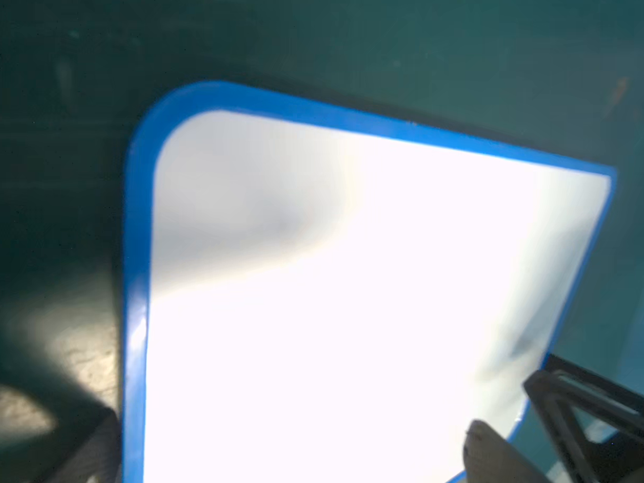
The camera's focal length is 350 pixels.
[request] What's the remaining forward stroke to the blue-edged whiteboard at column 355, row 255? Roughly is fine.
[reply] about 4 centimetres
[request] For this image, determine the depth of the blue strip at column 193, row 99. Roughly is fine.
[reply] about 8 centimetres
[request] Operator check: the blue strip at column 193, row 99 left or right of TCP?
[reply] left
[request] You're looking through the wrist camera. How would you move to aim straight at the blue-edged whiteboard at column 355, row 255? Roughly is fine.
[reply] 2 centimetres right and 2 centimetres up
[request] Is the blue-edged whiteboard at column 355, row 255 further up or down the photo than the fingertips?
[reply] up
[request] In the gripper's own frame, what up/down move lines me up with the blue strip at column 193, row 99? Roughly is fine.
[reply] 7 centimetres up
